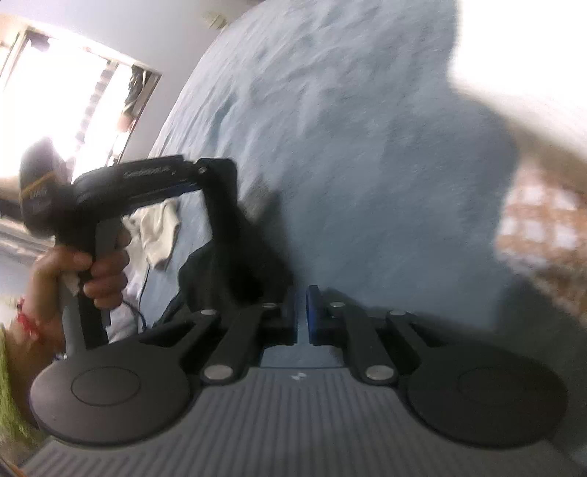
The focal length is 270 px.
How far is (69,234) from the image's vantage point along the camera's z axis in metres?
0.136

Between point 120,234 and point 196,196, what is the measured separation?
0.573 feet

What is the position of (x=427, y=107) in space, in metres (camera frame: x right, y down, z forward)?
(0.066, -0.068, 0.116)

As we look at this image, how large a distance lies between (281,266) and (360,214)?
0.201 feet

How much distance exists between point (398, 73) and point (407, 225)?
10.0 centimetres

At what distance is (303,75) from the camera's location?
225mm

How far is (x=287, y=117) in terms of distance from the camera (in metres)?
0.220

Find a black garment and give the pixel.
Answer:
(228, 272)

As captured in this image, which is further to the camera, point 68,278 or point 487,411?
point 68,278

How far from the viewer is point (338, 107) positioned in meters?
0.171

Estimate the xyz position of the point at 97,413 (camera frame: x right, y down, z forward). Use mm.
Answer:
(-40, 34, 35)

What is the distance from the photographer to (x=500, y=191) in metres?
0.081

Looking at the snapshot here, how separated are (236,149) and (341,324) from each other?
0.246 metres

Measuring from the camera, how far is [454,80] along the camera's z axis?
0.346 ft

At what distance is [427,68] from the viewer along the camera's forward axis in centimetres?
12.0

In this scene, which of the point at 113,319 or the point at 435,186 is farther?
the point at 113,319

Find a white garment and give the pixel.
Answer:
[158,231]

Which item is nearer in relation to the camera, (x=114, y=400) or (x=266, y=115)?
(x=114, y=400)

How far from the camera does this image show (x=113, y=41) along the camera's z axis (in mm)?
1233
